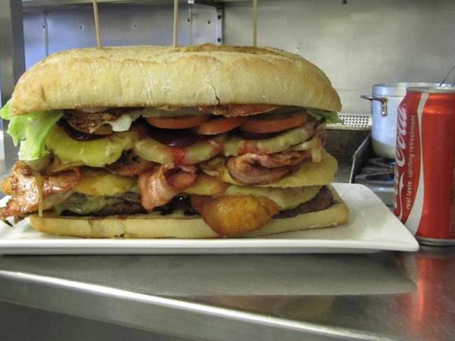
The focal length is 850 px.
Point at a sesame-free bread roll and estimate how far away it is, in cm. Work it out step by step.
Pixel: (173, 77)
Edges: (19, 80), (327, 77)
Span in pixels = sqrt((327 - 19)^2 + (80 - 77)^2) = 308 px
True span: about 24.6 cm
Depth = focal length * true span / span in pixels = 850 * 24.6 / 308 = 67.9 cm
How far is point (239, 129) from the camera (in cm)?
71.7
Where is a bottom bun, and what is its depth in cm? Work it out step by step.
Pixel: (178, 224)
Edges: (33, 227), (346, 219)
Span in pixels = sqrt((346 - 33)^2 + (227 - 219)^2) = 313 px
True span: about 25.8 cm
Depth = focal length * true span / span in pixels = 850 * 25.8 / 313 = 70.1 cm
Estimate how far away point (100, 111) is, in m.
0.690
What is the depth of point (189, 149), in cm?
69.7
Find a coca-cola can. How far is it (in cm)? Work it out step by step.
Pixel: (425, 164)
Edges: (425, 87), (427, 244)
Span in pixels = sqrt((427 - 425)^2 + (244 - 87)^2) = 157 px
True span: about 12.5 cm
Depth = focal length * true span / span in pixels = 850 * 12.5 / 157 = 67.7 cm
